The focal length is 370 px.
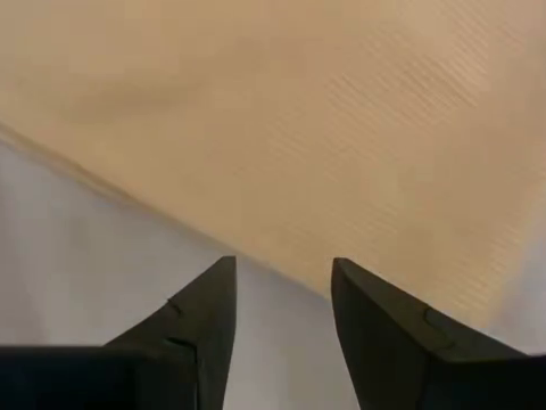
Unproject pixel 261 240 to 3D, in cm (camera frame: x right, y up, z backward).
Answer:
(-0.5, -1.5, -15.6)

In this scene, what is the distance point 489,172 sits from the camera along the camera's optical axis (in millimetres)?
181

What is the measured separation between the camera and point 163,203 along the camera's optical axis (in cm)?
14.3

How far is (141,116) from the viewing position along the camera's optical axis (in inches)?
5.36

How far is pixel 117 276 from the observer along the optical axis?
0.468 ft

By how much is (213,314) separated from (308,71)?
0.11 m

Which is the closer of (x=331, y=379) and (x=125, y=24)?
(x=125, y=24)

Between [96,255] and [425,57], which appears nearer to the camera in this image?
[96,255]

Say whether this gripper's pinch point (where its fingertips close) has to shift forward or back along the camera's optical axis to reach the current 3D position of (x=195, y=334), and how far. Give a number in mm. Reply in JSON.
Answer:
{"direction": "back", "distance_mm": 49}

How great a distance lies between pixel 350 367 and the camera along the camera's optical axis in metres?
0.09

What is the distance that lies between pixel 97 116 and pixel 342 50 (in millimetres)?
100

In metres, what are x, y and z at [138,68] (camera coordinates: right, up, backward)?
(-0.050, 0.050, -0.133)

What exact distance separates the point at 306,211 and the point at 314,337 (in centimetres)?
5.9

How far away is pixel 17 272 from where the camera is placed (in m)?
0.13

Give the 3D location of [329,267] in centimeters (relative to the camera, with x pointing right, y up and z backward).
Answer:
(2.5, -2.8, -16.6)

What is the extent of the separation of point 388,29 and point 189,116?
9.1cm

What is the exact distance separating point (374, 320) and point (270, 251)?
0.273 feet

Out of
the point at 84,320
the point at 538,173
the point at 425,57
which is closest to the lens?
the point at 84,320

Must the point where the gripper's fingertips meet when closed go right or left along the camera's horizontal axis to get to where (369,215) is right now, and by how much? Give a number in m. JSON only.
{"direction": "right", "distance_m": 0.039}

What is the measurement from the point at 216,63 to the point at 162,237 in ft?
0.23

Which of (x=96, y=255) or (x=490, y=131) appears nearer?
(x=96, y=255)

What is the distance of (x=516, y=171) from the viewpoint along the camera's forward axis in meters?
0.18

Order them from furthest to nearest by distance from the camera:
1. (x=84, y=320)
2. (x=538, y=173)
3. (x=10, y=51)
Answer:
(x=538, y=173) → (x=84, y=320) → (x=10, y=51)

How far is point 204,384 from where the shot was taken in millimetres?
63

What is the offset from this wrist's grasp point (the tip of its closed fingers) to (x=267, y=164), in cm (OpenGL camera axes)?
(-0.6, 3.6, -4.2)

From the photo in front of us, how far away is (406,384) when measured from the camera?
0.216 feet

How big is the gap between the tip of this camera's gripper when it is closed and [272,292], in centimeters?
5.5
